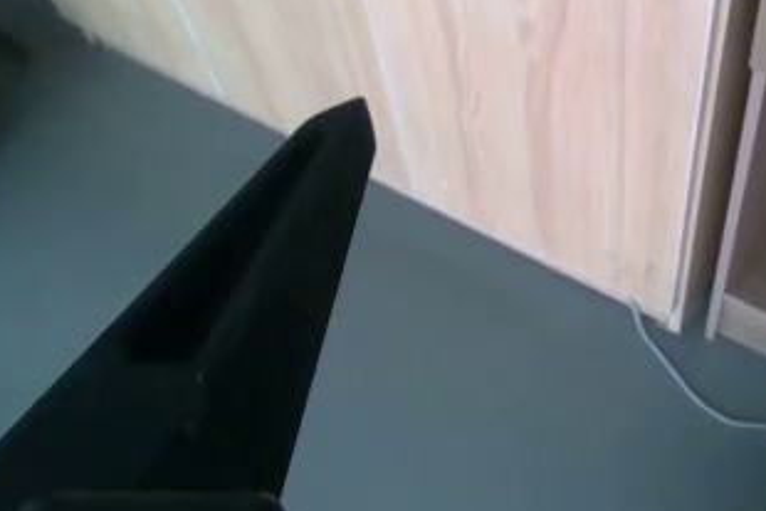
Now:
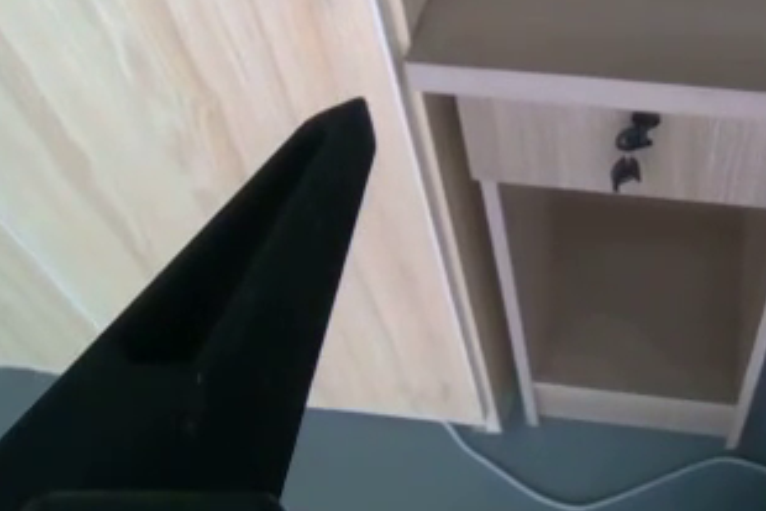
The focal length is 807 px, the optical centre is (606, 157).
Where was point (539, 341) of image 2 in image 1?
[743, 258]
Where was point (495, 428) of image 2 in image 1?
[675, 327]
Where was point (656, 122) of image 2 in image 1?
out of view
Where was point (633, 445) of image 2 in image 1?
out of view
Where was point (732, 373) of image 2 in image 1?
out of view
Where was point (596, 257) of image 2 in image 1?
out of view
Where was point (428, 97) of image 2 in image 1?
out of view
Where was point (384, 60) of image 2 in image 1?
out of view
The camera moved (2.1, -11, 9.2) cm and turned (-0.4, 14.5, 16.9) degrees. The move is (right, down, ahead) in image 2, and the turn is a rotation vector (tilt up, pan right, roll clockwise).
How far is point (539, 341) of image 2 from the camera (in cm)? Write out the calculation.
In image 1: (743, 258)
Lens distortion: small
With the camera's turn undone = (743, 258) rotated by (0.4, -14.5, -16.9) degrees = (562, 237)
Parallax in y = 237 - 341 = -104 px
Pixels from centre = 237 - 157 = 80 px
Depth = (focal length · move down - pixels from centre · move ahead) / parallax = (807 · (-11) - 80 · 9.2) / (-104) = (-8877 - 736) / (-104) = -9613 / (-104) = 92.4 cm
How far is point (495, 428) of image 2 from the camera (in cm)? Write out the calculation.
In image 1: (675, 327)
Lens distortion: small
With the camera's turn undone = (675, 327) rotated by (0.4, -14.5, -16.9) degrees = (519, 324)
Parallax in y = 324 - 428 = -104 px
Pixels from centre = 324 - 157 = 167 px
Depth = (focal length · move down - pixels from centre · move ahead) / parallax = (807 · (-11) - 167 · 9.2) / (-104) = (-8877 - 1536.4) / (-104) = -10413.4 / (-104) = 100.1 cm
